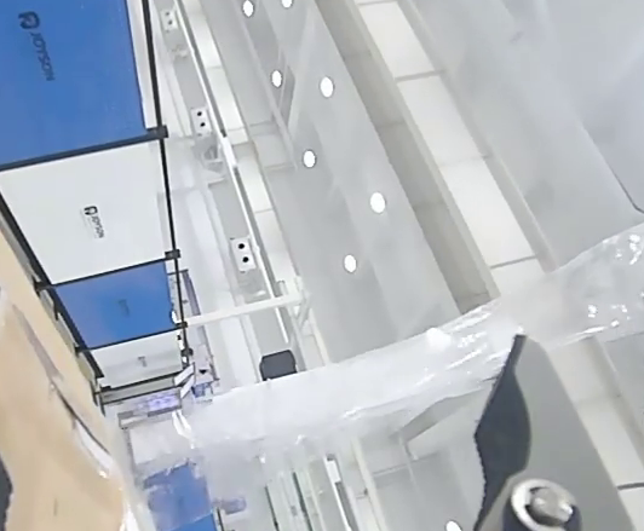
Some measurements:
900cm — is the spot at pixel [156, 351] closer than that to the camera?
yes
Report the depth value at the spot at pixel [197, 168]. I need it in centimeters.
693.6cm
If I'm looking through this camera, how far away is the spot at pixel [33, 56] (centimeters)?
252.3cm
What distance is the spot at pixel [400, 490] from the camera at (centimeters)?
698.4cm
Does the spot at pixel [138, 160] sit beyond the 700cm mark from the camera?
no
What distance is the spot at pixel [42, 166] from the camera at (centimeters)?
313.0cm
